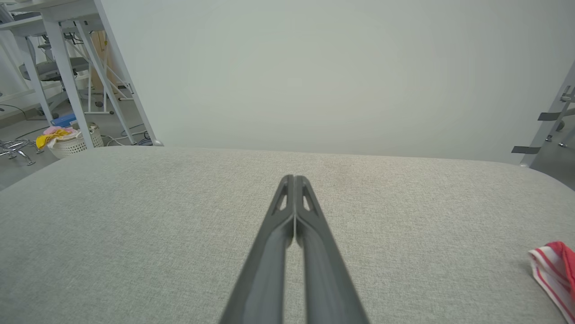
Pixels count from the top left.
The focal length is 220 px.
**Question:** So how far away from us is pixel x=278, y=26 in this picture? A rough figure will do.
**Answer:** It's 53 cm away.

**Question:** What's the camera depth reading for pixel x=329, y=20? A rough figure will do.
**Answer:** Depth: 49 cm.

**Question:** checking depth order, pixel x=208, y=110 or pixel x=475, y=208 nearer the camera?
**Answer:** Pixel x=475, y=208, by the look of it.

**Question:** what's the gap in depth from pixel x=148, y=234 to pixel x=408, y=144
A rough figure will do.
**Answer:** 33 cm behind.

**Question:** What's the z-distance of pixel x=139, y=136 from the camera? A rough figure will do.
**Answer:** It's 156 cm away.

